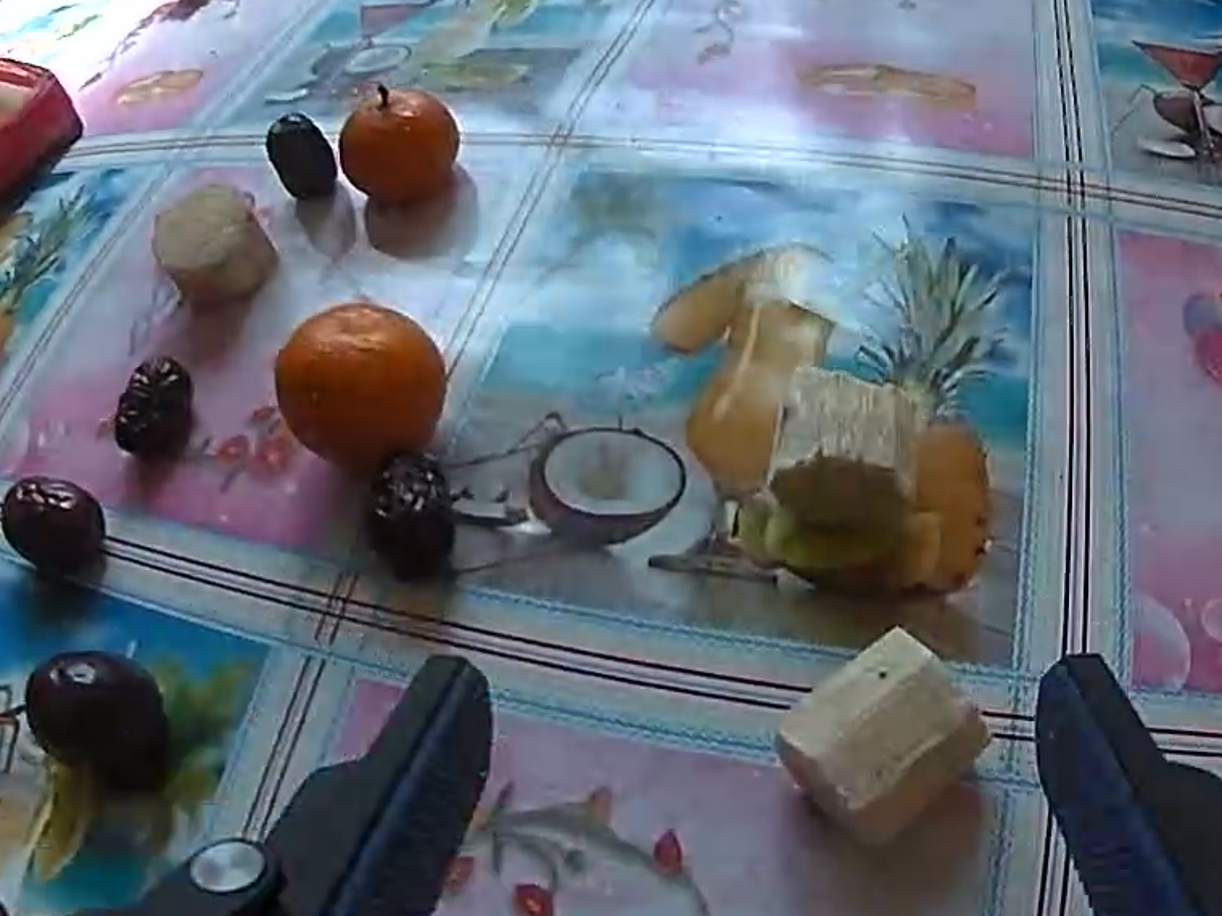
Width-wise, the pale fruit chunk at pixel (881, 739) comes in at 1.1 inches.
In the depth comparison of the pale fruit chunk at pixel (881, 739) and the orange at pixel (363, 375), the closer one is the pale fruit chunk.
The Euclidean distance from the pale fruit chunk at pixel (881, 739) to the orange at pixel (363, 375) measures 4.7 inches.
